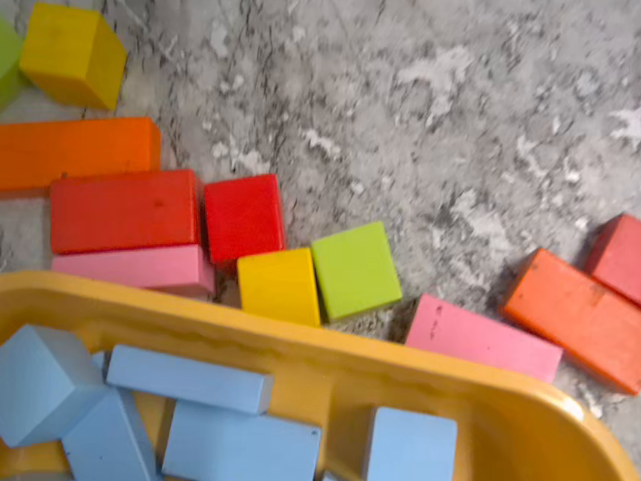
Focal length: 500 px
- how far away is the spot at pixel (151, 29) from the spot at pixel (327, 37)
Report lengths in millimeters. Roughly is fine.
= 83
- how far away is the spot at pixel (351, 163) from the spot at pixel (274, 33)
Report lengths in millimeters. Roughly is fine.
= 69
- how far away is the spot at pixel (283, 142) from the spot at pixel (336, 405)
Report lengths in millimeters. Roughly is fine.
= 112
